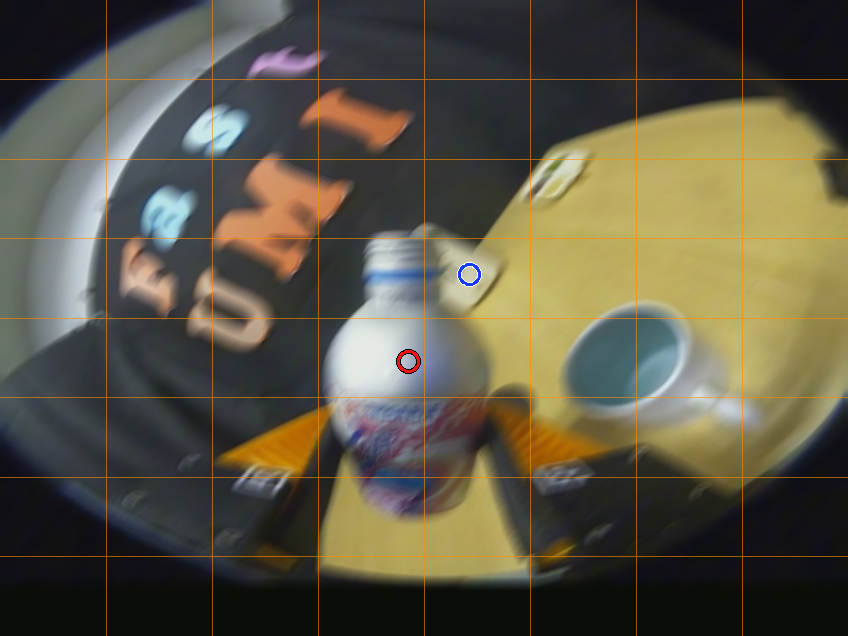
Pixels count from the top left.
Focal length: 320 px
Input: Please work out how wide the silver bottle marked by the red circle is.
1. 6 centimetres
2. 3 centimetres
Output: 1. 6 centimetres
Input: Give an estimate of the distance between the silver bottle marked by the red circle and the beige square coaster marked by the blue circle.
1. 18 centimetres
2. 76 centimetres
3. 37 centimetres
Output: 3. 37 centimetres
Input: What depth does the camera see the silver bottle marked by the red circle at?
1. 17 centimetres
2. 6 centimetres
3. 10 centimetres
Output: 3. 10 centimetres
